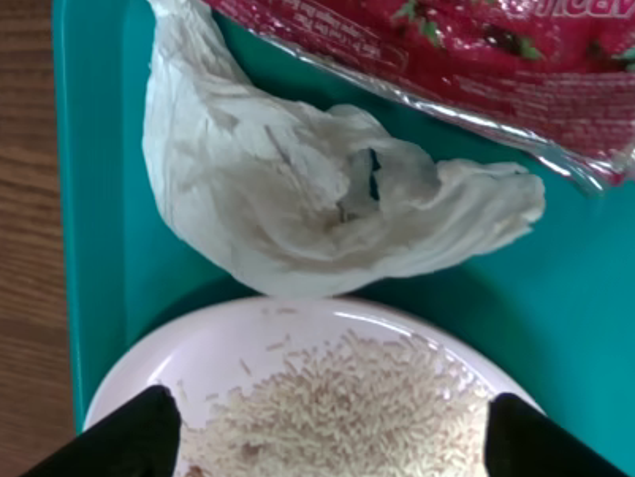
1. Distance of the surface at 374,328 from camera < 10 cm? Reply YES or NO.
NO
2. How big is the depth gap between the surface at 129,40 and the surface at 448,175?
2.5 cm.
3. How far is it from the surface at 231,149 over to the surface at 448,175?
Roughly 6.0 cm.
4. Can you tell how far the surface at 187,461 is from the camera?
About 21.4 cm from the camera.
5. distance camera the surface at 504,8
The depth is 13.1 cm.
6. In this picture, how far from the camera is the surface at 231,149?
About 14.4 cm from the camera.
